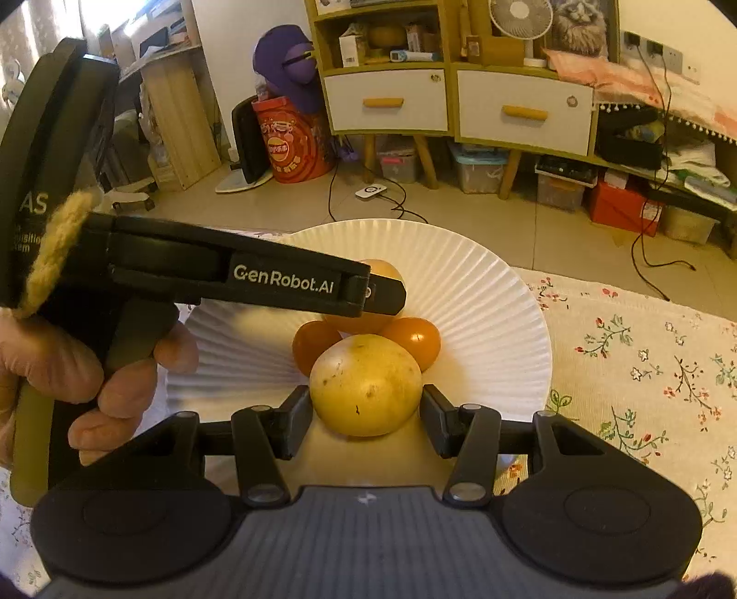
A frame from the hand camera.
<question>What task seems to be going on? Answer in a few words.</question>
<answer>Gripping a round yellow item</answer>
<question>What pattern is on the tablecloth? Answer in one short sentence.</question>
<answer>It has small flowers and leafy sprigs on a pale background.</answer>
<question>What's the distance between the surface at (104,511) and the spot at (365,387)?</question>
<answer>3.6 in</answer>
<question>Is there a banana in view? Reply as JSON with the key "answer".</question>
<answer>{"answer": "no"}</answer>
<question>the depth at the floral tablecloth at (645,369)?</question>
<answer>6.4 in</answer>
